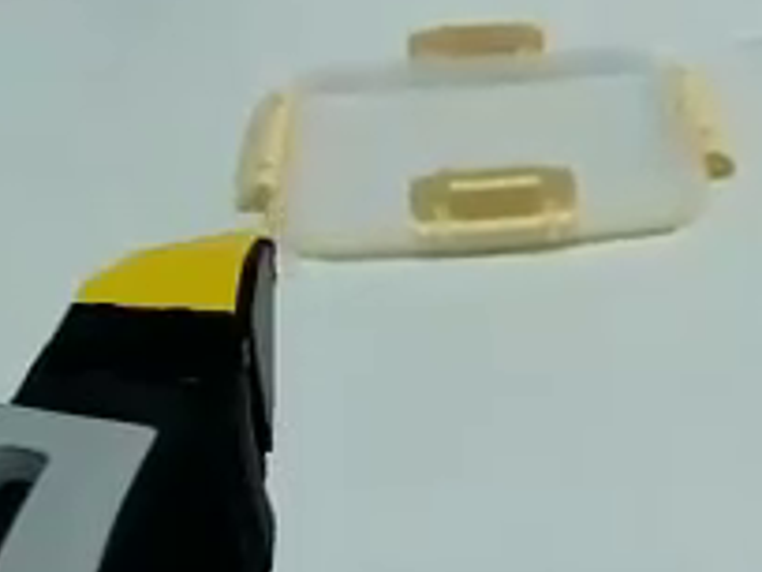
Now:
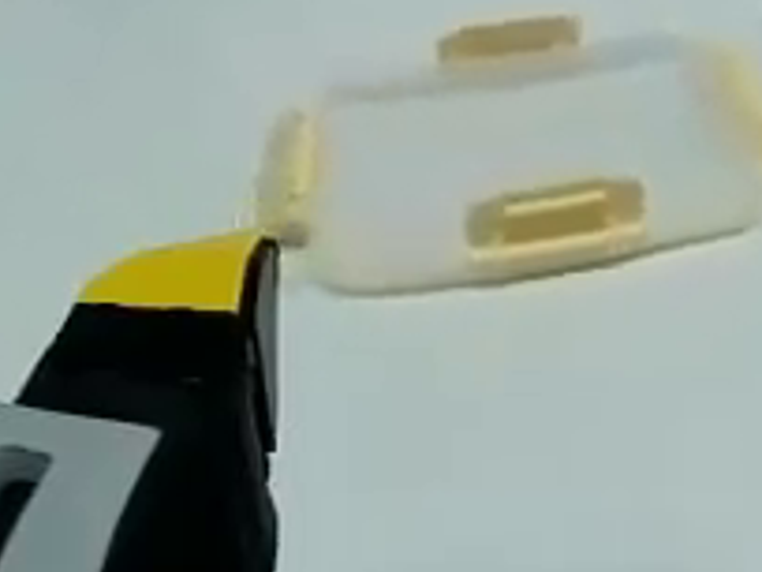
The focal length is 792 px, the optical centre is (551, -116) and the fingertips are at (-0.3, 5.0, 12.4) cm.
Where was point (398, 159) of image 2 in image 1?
[365, 142]
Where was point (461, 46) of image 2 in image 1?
[431, 44]
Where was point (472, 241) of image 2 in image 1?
[417, 215]
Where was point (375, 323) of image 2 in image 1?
[333, 287]
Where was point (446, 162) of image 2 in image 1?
[408, 148]
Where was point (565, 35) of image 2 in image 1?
[531, 41]
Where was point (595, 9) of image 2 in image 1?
[566, 20]
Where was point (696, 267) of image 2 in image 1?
[631, 259]
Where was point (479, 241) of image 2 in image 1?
[424, 215]
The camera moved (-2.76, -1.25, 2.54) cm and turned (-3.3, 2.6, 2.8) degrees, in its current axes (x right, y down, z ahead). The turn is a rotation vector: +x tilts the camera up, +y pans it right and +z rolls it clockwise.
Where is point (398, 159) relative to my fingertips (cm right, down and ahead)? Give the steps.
In image 1: (365, 142)
Lens distortion: large, but it has little effect on this depth
Corrected for the turn = (365, 142) rotated by (3.3, -2.6, -2.8) degrees = (342, 105)
Disparity in x = 342 - 398 = -56 px
Pixels from centre = 342 - 551 = -209 px
Depth = (focal length · move right - pixels from centre · move ahead) / disparity = (792 · (-2.76) - (-209) · 2.54) / (-56) = (-2185.92 - (-530.86)) / (-56) = -1655.06 / (-56) = 29.6 cm
Right of the camera ≈ -6.0 cm
Down from the camera ≈ 10.9 cm
From the fingertips = (right, down, depth) - fingertips = (-6.0, 10.9, 29.6) - (-0.3, 5.0, 12.4) = (-5.7, 5.9, 17.2) cm
Would the fingertips close on that exact spot? no
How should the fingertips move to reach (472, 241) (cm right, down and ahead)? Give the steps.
In image 1: (417, 215)
Lens distortion: large, but it has little effect on this depth
Corrected for the turn = (417, 215) rotated by (3.3, -2.6, -2.8) degrees = (398, 172)
Disparity in x = 398 - 472 = -74 px
Pixels from centre = 398 - 551 = -153 px
Depth = (focal length · move right - pixels from centre · move ahead) / disparity = (792 · (-2.76) - (-153) · 2.54) / (-74) = (-2185.92 - (-388.62)) / (-74) = -1797.3 / (-74) = 24.3 cm
Right of the camera ≈ -2.6 cm
Down from the camera ≈ 11.8 cm
From the fingertips = (right, down, depth) - fingertips = (-2.6, 11.8, 24.3) - (-0.3, 5.0, 12.4) = (-2.3, 6.8, 11.9) cm
Would the fingertips close on that exact spot? no
